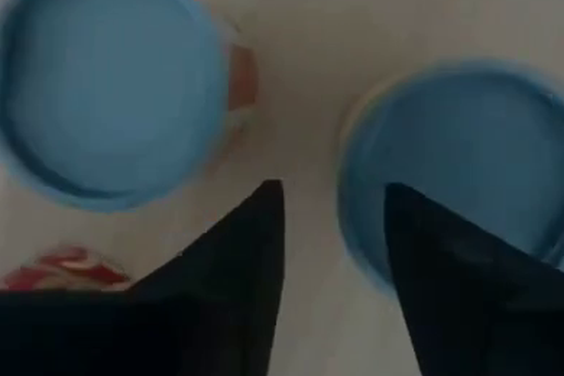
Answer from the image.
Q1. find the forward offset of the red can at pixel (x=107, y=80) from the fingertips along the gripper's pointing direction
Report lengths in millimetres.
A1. Roughly 20 mm.

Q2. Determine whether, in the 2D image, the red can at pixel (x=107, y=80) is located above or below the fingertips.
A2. In the 2D image, the red can at pixel (x=107, y=80) is above the fingertips.

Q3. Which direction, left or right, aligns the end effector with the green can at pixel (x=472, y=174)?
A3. The green can at pixel (x=472, y=174)? right.

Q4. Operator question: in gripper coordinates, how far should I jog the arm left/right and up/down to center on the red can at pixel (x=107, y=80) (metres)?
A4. The gripper should go 0.060 m to the left and 0.026 m up.

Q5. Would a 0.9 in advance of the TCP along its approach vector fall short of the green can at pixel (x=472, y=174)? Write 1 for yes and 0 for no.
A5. 0

